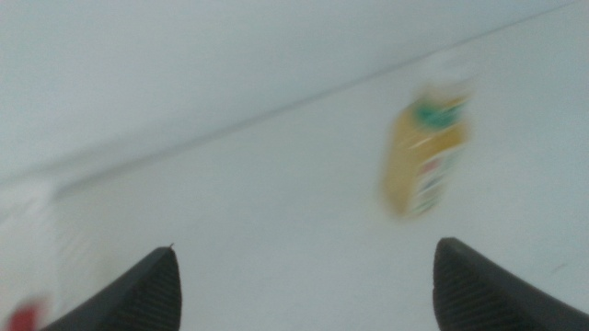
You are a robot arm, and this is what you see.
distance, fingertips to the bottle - 0.29 metres
